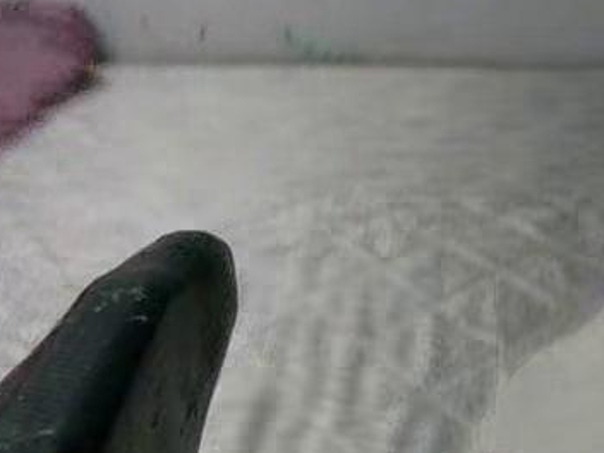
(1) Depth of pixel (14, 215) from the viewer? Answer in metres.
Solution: 0.971 m
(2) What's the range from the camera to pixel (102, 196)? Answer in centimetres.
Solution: 99.1 cm
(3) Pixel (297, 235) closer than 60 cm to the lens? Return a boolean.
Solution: False
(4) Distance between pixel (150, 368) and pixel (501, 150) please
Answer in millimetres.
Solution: 986 mm
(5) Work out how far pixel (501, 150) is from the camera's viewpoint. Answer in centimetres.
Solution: 100.0 cm
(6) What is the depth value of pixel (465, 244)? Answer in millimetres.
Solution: 801 mm
